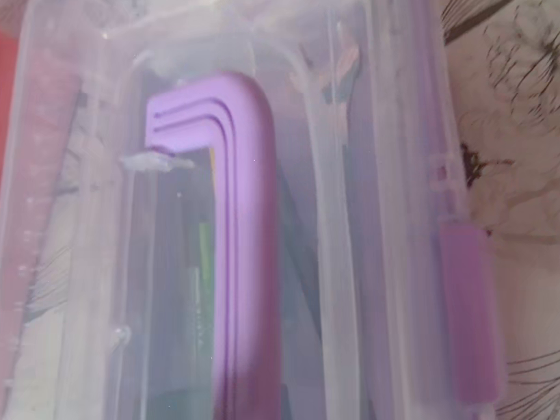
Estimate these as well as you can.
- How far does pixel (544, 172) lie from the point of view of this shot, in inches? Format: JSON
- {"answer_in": 7.7}
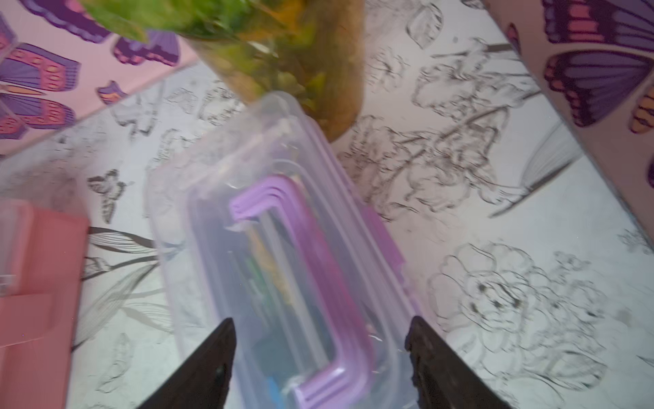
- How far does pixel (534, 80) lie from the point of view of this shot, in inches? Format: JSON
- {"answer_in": 10.0}
